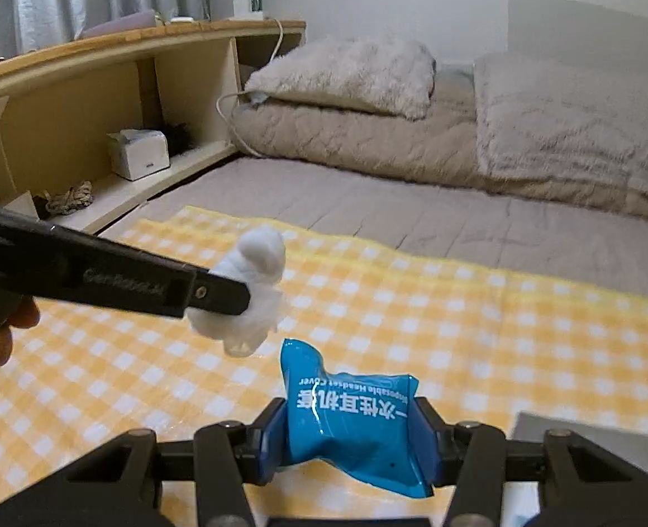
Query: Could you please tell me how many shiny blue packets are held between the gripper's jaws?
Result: There is one shiny blue packet.
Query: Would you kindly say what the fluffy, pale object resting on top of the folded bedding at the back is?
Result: It is a pillow.
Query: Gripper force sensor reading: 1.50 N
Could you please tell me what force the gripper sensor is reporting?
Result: 1.50 N
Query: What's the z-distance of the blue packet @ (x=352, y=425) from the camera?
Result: 116 mm
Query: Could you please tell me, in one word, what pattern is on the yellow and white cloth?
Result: Checkered
